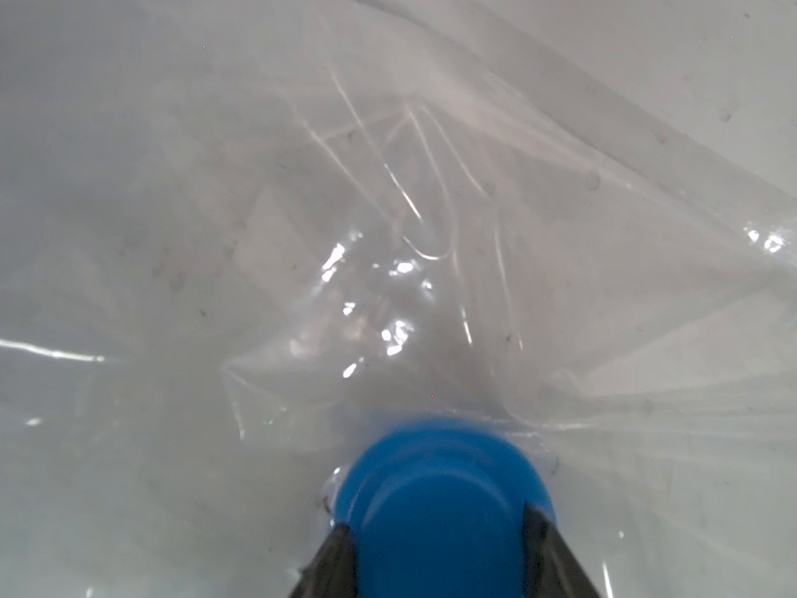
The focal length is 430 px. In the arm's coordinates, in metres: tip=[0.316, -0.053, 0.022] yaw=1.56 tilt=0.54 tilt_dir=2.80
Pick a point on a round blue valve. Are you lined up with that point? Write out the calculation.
Round blue valve: pixel (438, 570)
Where the gripper would land: (438, 539)
Gap right in the picture ≈ -0.001 m
Gap up in the picture ≈ -0.002 m
Picture right, in the arm's axes = (cos(yaw), sin(yaw)) = (cos(1.56), sin(1.56)) = (0.011, 1.000)
Picture up, in the arm's axes = (-sin(yaw), cos(yaw)) = (-1.000, 0.011)
Move = gap right × picture right + gap up × picture up = -0.001 × (0.011, 1.000) + (-0.002) × (-1.000, 0.011) = (0.002, -0.001) m
Goal = tip + move = (0.316, -0.053) + (0.002, -0.001) = (0.318, -0.054) m
Length of the move = √(0.002² + (-0.001)²) = 0.002 m
Lined up (within 0.02 m)? 0.002 < 0.02, so yes
